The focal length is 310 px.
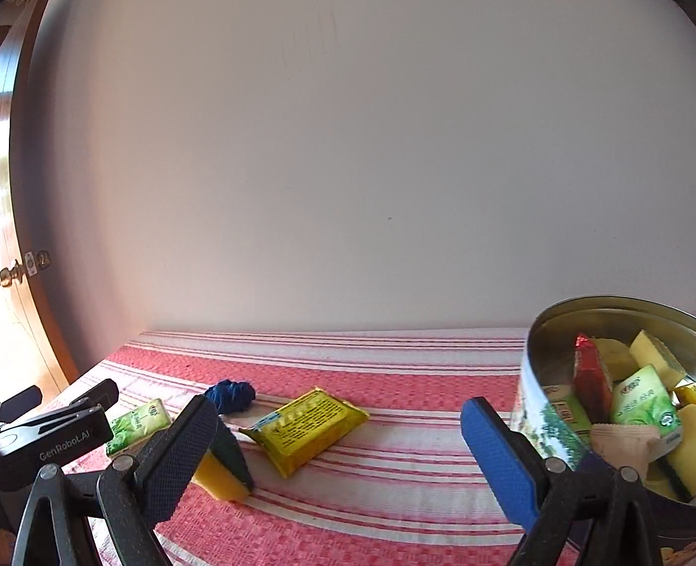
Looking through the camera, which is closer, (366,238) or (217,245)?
(366,238)

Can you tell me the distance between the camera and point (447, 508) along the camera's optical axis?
0.136 metres

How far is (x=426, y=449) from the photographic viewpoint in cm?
18.5

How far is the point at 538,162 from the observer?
10.61 inches

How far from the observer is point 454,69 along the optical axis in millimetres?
258

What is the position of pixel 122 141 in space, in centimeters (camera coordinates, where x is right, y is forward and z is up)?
(-37.6, 37.6, 25.3)

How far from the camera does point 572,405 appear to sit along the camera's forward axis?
15.3 cm

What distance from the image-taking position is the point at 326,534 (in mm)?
128

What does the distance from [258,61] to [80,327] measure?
75.3cm

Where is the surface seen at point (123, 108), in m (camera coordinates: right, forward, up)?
(-0.376, 0.355, 0.314)

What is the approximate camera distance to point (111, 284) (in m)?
0.478

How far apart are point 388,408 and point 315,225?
220mm

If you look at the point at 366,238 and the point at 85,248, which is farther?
the point at 85,248

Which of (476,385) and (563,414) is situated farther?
(476,385)

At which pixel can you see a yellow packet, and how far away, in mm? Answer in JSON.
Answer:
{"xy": [307, 429], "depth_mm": 194}

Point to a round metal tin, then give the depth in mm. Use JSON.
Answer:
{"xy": [548, 427], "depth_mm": 119}

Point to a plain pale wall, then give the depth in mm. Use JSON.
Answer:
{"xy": [359, 168], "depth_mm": 322}

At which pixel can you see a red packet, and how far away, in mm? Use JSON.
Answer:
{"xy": [592, 377], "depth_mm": 149}

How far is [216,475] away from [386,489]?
4.09 inches

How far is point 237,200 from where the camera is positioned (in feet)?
1.203

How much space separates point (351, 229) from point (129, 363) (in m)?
0.367
